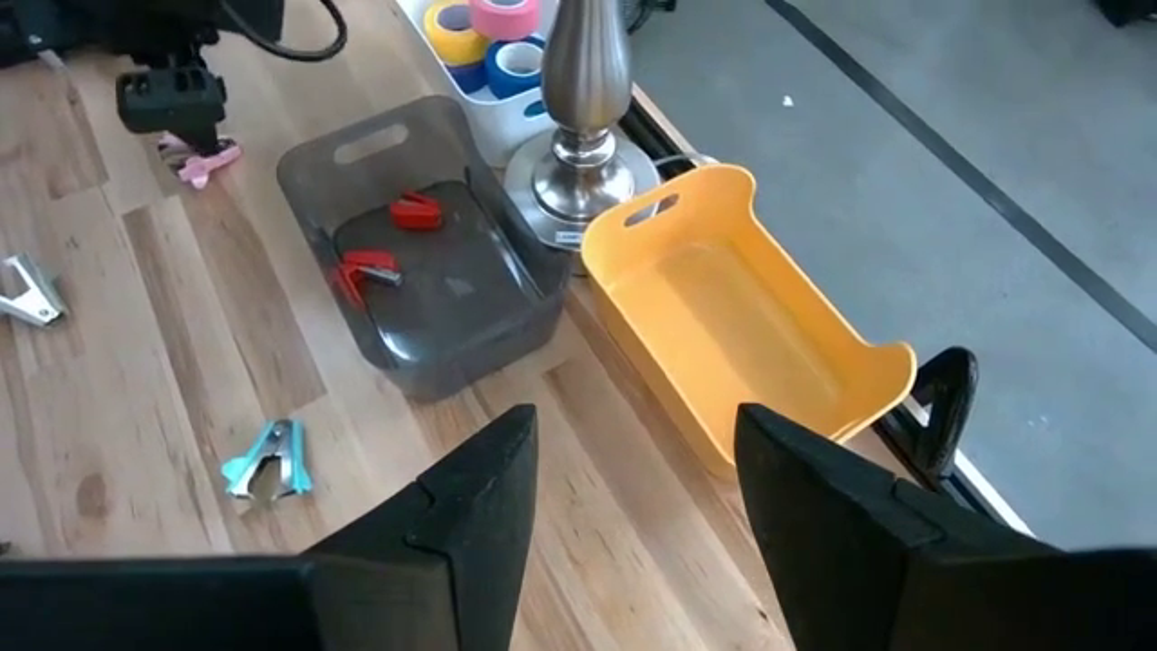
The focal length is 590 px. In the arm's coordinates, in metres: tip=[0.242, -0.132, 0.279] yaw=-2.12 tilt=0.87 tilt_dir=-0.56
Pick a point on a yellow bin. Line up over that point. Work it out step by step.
Yellow bin: pixel (733, 335)
Going straight down, the gripper lands at: (600, 587)
Offset right in the image ~ 0.100 m
Offset up in the image ~ 0.175 m
Image right, in the arm's axes = (cos(yaw), sin(yaw)) = (cos(-2.12), sin(-2.12)) = (-0.522, -0.853)
Image up, in the arm's axes = (-sin(yaw), cos(yaw)) = (0.853, -0.522)
Move = offset right * image right + offset up * image up = 0.100 * (-0.522, -0.853) + 0.175 * (0.853, -0.522) = (0.097, -0.177) m
New position = tip + move = (0.242, -0.132) + (0.097, -0.177) = (0.339, -0.309) m
Distance to move = sqrt(0.097**2 + (-0.177)**2) = 0.202 m
Lined up before the move (within 0.02 m)? 0.202 >= 0.02, so no
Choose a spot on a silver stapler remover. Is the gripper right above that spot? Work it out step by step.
Silver stapler remover: pixel (279, 445)
Going straight down, the gripper lands at: (600, 587)
Offset right in the image ~ -0.210 m
Offset up in the image ~ 0.081 m
Image right, in the arm's axes = (cos(yaw), sin(yaw)) = (cos(-2.12), sin(-2.12)) = (-0.522, -0.853)
Image up, in the arm's axes = (-sin(yaw), cos(yaw)) = (0.853, -0.522)
Move = offset right * image right + offset up * image up = -0.210 * (-0.522, -0.853) + 0.081 * (0.853, -0.522) = (0.179, 0.137) m
New position = tip + move = (0.242, -0.132) + (0.179, 0.137) = (0.421, 0.005) m
Distance to move = sqrt(0.179**2 + 0.137**2) = 0.225 m
Lined up (within 0.02 m)? 0.225 >= 0.02, so no
